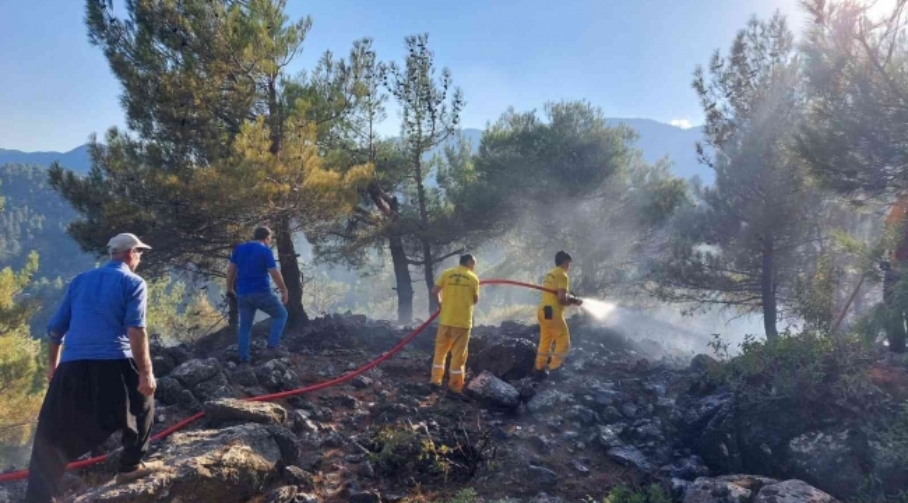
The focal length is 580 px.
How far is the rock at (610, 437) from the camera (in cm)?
657.4
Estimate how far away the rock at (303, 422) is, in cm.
605.1
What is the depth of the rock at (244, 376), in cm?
700.8
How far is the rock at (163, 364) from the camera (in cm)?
743.8
